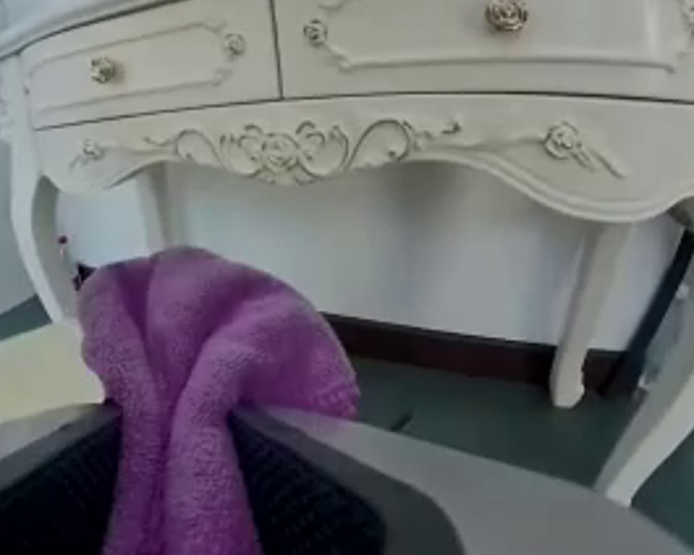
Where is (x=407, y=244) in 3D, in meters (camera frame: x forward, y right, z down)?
(0.862, 0.124, -0.066)

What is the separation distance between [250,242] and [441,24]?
2.343 ft

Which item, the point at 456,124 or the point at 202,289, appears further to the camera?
the point at 456,124

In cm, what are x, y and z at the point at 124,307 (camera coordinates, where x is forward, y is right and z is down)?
(10.9, -6.6, 1.1)

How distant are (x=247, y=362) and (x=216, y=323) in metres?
0.016

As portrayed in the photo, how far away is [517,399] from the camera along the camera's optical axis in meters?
0.894

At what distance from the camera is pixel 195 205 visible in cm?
91.5

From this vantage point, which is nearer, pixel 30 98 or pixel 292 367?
pixel 292 367

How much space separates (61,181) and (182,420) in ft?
1.647

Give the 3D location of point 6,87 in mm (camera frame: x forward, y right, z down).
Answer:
(395, -494, -286)

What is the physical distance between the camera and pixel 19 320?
0.944m

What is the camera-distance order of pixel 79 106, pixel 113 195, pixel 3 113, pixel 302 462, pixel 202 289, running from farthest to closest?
pixel 113 195, pixel 3 113, pixel 79 106, pixel 202 289, pixel 302 462

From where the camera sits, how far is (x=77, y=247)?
107.7 cm

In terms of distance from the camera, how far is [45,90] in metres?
0.366

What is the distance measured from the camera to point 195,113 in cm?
37.6

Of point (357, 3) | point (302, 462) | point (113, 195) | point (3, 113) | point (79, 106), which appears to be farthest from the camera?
point (113, 195)

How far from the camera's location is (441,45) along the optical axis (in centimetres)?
31.2

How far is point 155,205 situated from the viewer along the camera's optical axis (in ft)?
2.719

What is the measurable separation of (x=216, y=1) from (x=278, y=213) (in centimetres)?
57.8

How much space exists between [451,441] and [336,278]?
40.9 centimetres

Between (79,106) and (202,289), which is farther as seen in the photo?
(79,106)

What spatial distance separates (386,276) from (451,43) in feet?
2.036

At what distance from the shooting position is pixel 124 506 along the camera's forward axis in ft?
0.312
